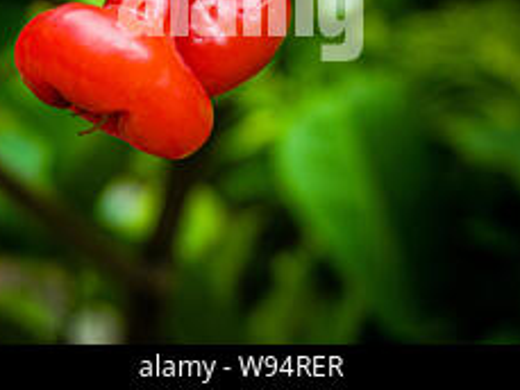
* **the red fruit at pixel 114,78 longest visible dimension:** 5 cm.
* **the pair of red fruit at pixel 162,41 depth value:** 30 cm.
